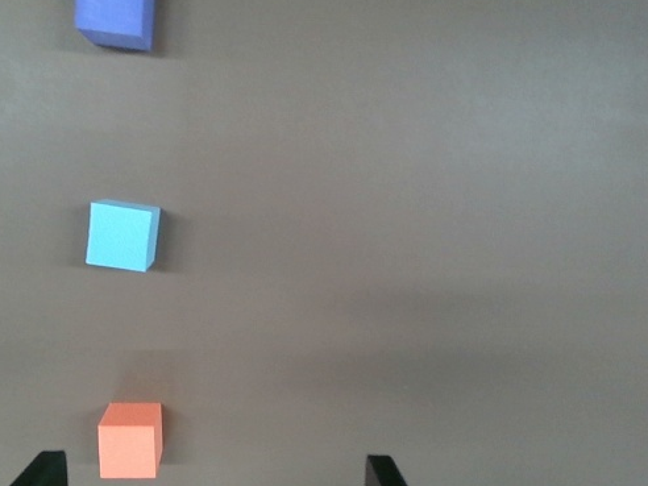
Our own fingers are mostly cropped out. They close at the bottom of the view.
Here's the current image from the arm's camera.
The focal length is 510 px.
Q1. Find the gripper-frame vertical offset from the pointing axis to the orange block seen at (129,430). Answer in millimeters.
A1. 145 mm down.

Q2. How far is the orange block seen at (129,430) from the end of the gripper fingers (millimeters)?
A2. About 414 mm.

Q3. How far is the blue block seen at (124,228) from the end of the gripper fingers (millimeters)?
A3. About 372 mm.

